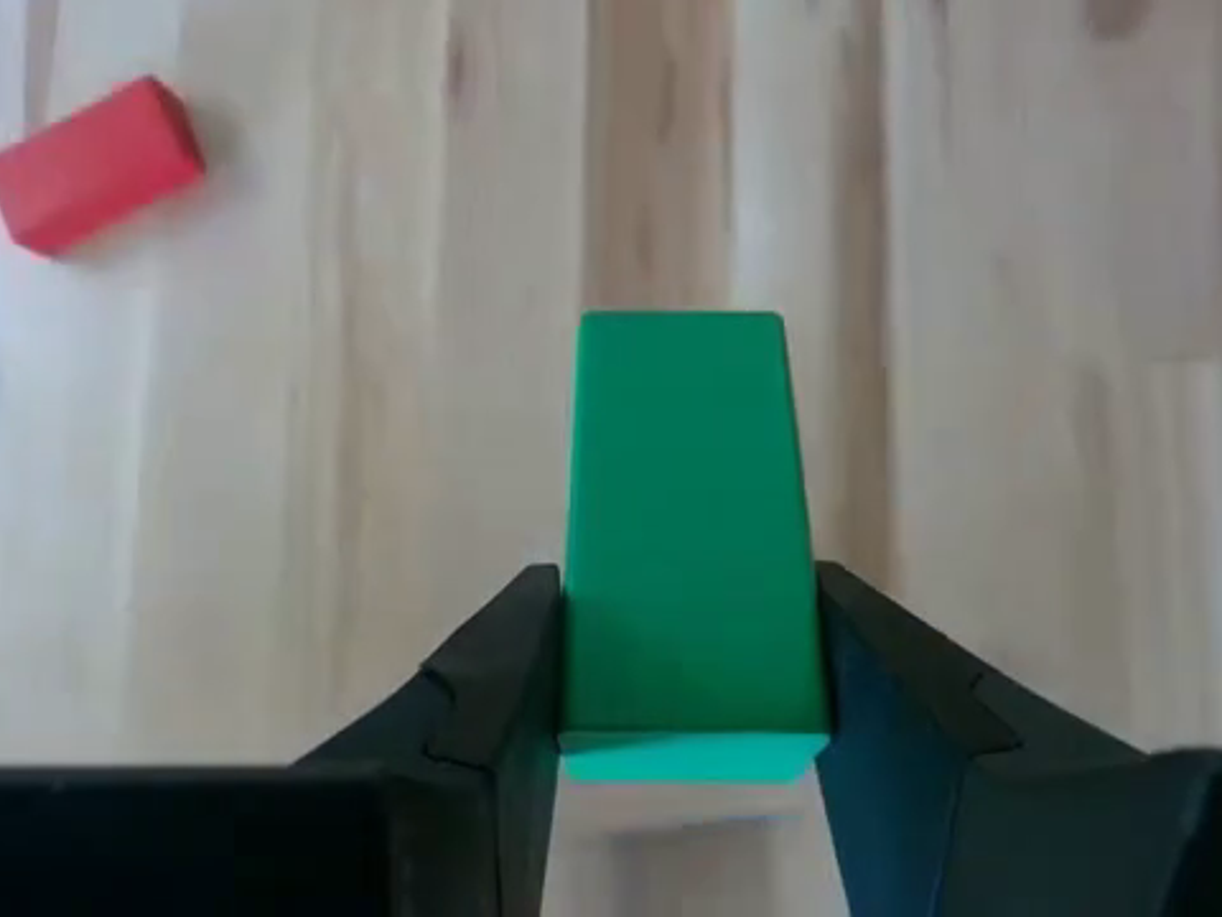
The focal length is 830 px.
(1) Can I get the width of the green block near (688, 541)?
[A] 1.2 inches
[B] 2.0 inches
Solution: A
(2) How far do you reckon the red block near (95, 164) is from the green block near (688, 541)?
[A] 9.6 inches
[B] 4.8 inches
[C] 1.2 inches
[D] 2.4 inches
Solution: A
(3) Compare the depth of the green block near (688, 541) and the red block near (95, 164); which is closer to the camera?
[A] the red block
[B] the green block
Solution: B
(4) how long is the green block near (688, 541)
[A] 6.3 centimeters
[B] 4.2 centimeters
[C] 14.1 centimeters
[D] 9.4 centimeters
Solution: A
